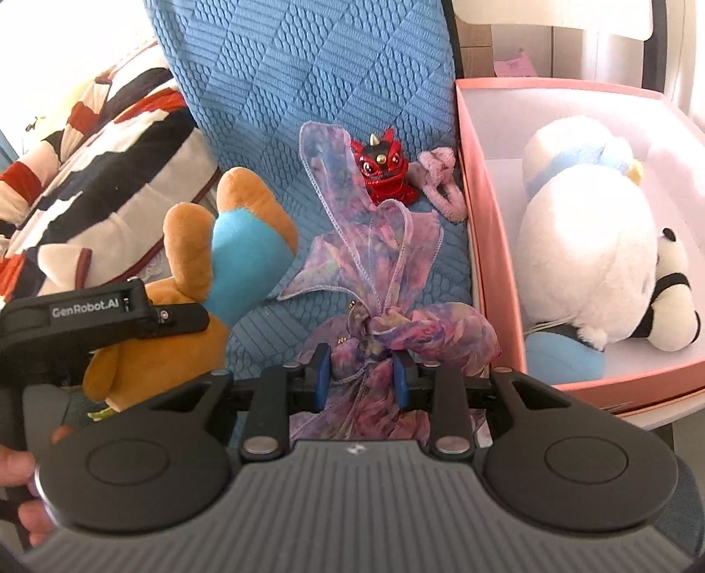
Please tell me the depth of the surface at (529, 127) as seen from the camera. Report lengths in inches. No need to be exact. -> 12 inches.
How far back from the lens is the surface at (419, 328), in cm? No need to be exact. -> Its depth is about 12 centimeters.
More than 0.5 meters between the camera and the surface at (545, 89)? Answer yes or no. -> no
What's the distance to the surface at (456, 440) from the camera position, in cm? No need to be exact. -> Somewhere near 6 centimeters.
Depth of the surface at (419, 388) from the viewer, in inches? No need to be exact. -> Maybe 4 inches.
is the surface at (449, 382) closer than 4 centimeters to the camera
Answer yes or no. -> no
